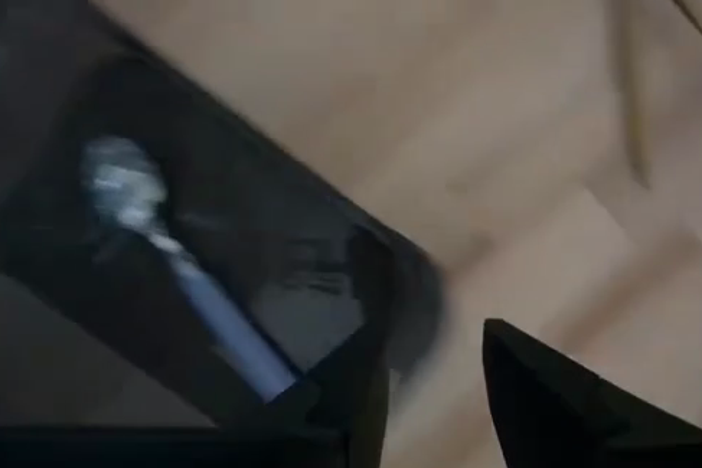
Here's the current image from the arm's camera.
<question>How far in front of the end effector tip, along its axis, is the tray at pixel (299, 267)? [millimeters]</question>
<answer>108</answer>
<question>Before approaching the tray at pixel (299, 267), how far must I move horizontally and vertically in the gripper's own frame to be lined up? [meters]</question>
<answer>0.059 to the left / 0.021 down</answer>
